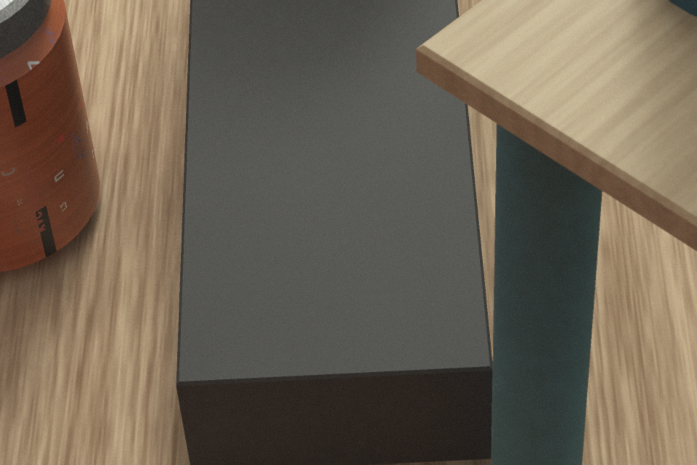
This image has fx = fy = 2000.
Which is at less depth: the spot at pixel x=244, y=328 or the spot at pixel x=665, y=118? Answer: The spot at pixel x=665, y=118.
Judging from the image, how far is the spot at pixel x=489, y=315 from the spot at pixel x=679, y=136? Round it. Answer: 0.21 meters.
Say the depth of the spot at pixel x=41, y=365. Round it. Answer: 0.56 meters.
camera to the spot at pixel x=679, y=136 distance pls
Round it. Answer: 0.36 meters.
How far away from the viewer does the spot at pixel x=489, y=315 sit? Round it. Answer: 0.56 meters.
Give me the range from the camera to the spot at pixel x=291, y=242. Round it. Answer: 0.53 meters.
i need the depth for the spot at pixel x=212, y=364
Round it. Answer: 0.50 meters.
